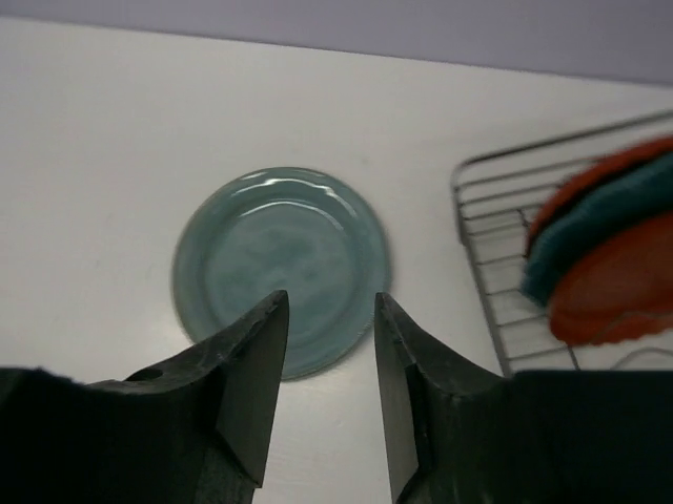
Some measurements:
Closer to the TCP: the dish rack at (x=501, y=188) or the scalloped teal plate at (x=292, y=230)? the scalloped teal plate
